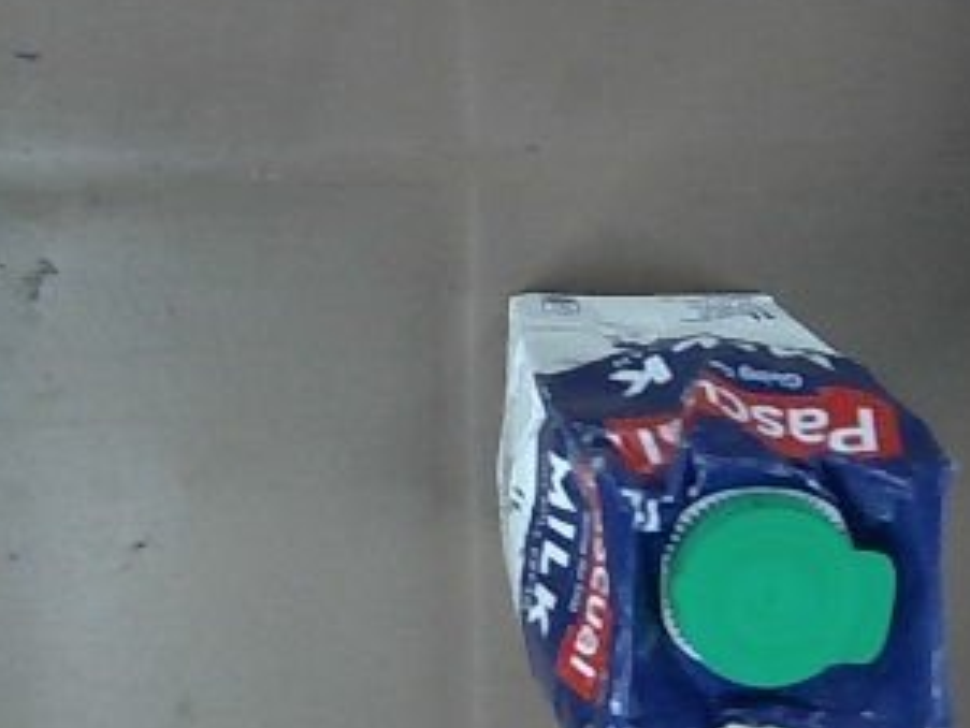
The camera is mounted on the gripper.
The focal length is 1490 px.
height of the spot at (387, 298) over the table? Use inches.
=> It's 0.0 in up.
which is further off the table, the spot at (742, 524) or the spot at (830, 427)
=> It's the spot at (742, 524).
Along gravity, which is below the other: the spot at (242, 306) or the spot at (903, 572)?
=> It's the spot at (242, 306).
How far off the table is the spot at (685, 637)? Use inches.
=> Its height is 7.4 in.
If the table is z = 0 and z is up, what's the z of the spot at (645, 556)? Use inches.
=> It's 7.2 in up.
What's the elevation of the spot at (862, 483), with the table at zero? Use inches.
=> It's 7.2 in up.
